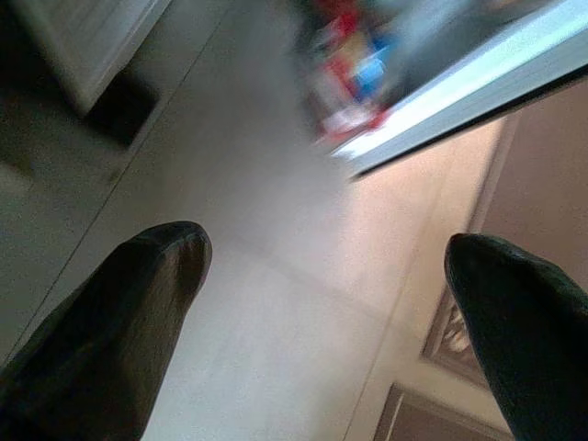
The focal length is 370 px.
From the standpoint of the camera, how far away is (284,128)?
85.1cm

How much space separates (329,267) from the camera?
808mm

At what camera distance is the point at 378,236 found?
2.802 feet

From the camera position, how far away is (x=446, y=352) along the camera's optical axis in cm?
86.3

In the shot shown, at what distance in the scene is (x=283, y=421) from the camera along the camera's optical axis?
0.726 m

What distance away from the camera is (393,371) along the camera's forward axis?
82.1 cm

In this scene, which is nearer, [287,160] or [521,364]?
[521,364]

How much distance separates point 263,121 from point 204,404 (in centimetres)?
58.7

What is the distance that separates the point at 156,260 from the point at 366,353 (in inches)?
31.98

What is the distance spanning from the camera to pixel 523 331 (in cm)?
7.0

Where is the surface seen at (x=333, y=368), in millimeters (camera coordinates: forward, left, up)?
(779, -84, -321)

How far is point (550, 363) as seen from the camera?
6.3 cm

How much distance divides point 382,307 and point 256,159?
1.418 ft

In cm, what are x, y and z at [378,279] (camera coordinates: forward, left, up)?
(83.9, -19.2, -14.4)

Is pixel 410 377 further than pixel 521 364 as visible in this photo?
Yes

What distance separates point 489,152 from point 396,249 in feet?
1.274

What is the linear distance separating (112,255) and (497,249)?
8.0 cm

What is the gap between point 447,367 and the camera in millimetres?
859

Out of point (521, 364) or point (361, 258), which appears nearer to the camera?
point (521, 364)

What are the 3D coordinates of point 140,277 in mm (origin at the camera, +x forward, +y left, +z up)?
(66, 27, -11)

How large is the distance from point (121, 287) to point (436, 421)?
957 mm
